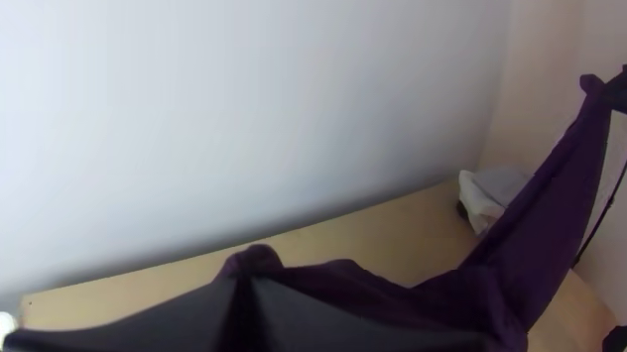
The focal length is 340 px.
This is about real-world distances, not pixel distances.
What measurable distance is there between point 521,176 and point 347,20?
0.533 meters

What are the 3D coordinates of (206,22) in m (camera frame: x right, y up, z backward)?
(-0.177, 0.277, -0.543)

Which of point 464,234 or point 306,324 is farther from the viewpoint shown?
point 464,234

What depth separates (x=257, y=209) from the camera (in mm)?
793

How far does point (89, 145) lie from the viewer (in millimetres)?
531

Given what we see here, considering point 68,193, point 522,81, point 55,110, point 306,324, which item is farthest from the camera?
point 522,81

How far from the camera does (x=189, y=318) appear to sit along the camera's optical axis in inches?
2.23

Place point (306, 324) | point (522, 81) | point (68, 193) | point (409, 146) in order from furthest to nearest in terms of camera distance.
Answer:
point (522, 81) → point (409, 146) → point (68, 193) → point (306, 324)

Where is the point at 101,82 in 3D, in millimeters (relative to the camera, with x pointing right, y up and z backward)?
(-358, 170, -496)

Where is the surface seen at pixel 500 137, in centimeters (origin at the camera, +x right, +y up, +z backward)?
(74.4, 15.7, -119.8)

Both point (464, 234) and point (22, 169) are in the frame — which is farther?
point (464, 234)

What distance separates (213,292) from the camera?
0.076 m

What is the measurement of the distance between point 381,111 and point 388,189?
258mm

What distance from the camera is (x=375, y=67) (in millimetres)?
771

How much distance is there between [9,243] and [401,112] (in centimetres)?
100.5

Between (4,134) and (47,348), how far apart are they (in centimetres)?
65.9

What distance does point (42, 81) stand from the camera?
0.434 metres

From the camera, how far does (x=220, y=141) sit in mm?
667

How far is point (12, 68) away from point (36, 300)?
448 mm

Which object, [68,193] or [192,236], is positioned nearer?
[68,193]

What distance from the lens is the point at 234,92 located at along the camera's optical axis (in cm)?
63.4

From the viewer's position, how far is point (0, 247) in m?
0.500

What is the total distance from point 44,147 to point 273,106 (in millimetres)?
463
